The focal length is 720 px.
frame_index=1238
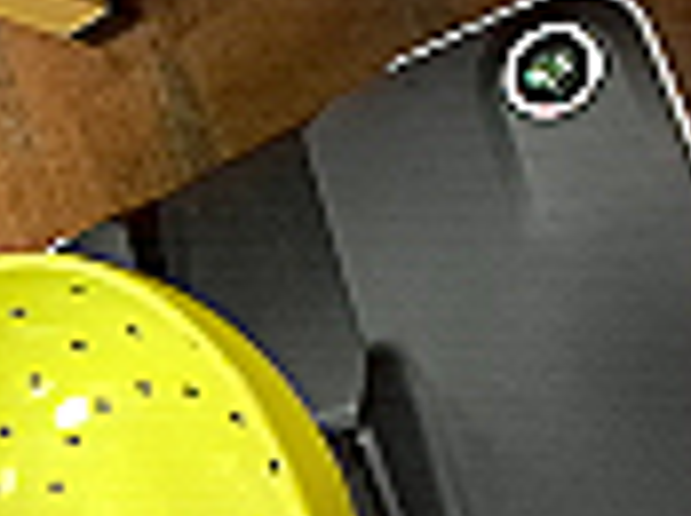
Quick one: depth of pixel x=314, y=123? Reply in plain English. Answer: 20.6in, roughly.
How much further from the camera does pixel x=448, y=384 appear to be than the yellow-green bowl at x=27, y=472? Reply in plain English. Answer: Roughly 12.0in farther from the camera.
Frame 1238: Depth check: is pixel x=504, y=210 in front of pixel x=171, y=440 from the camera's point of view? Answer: Nope.
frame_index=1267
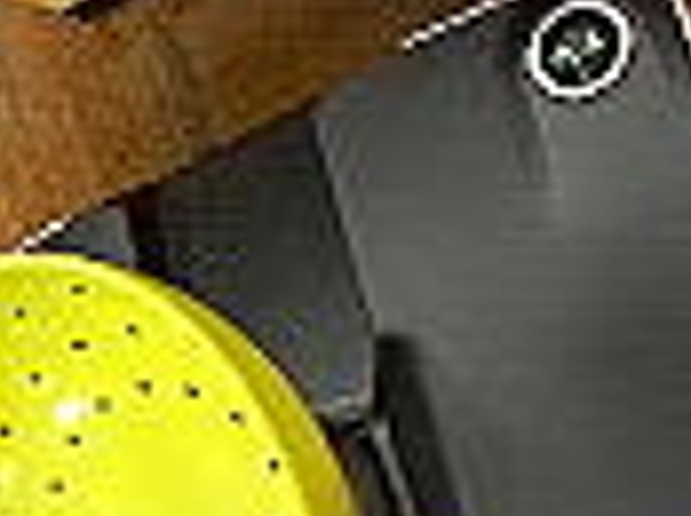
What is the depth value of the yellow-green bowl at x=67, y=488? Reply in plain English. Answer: Approximately 6.2in.
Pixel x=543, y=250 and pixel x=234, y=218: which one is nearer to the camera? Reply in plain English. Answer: Going with pixel x=543, y=250.
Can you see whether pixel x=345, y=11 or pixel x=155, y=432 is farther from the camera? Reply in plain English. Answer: It's pixel x=345, y=11.
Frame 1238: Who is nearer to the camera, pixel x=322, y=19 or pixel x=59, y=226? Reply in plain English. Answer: Should be pixel x=322, y=19.
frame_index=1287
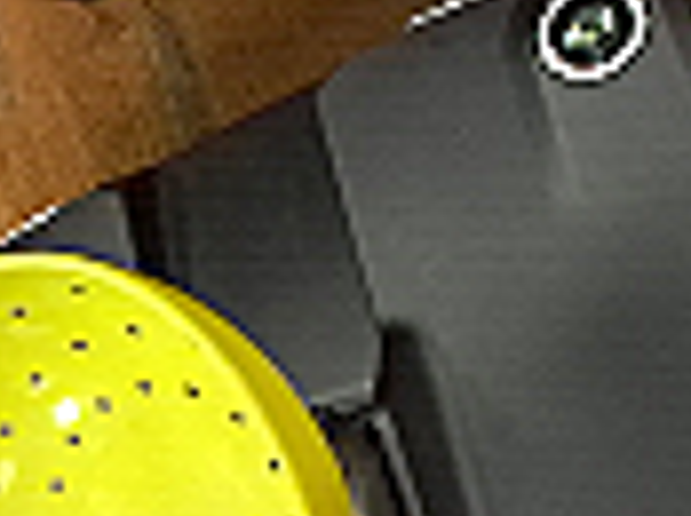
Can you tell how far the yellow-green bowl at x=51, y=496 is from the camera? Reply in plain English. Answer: Looks like 6.3in.
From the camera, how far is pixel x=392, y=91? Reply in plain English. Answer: Looks like 18.5in.
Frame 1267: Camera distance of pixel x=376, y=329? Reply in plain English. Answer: The camera is 18.5in from pixel x=376, y=329.
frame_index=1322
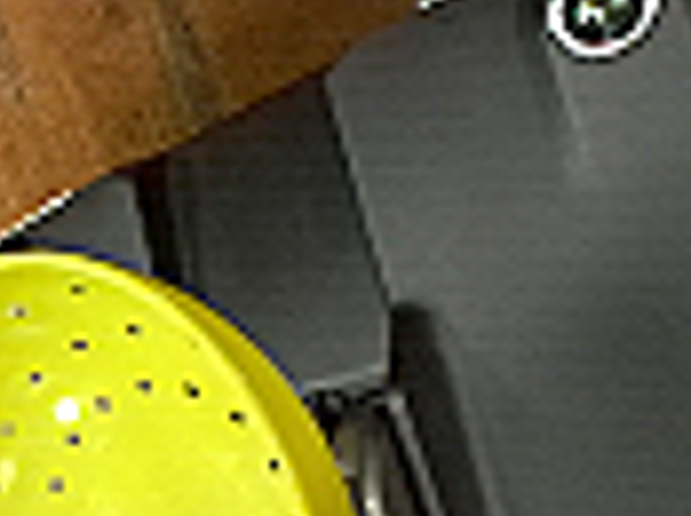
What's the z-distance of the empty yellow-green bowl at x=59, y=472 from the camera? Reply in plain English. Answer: I'd say 6.4in.
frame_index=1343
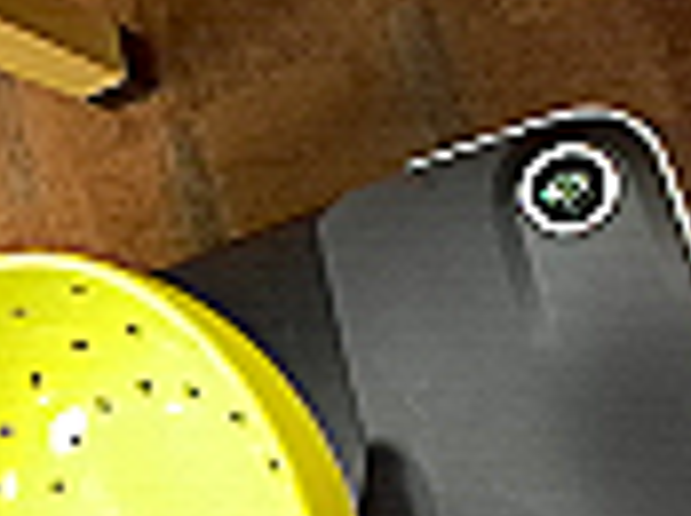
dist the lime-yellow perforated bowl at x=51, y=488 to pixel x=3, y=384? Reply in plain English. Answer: It comes to 1.2in.
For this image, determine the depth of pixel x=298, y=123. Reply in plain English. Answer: That's 33.1in.
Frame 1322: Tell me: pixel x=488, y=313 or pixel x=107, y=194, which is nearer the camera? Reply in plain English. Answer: Pixel x=488, y=313, by the look of it.
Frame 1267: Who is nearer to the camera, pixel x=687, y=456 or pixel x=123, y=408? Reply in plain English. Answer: That would be pixel x=123, y=408.
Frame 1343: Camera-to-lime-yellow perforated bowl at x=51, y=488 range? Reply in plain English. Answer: Around 6.7in.
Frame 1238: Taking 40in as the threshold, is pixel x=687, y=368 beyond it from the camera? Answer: Nope.
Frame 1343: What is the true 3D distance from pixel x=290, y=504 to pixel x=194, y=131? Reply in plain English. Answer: roughly 31.1in
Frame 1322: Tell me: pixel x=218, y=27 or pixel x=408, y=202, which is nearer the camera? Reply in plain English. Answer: Pixel x=408, y=202 is closest.
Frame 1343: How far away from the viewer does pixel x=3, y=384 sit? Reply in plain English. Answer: 6.3in from the camera.
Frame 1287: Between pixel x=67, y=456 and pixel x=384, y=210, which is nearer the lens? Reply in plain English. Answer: Pixel x=67, y=456 is closer.
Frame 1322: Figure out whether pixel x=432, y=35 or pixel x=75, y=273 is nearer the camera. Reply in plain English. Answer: Pixel x=75, y=273, by the look of it.
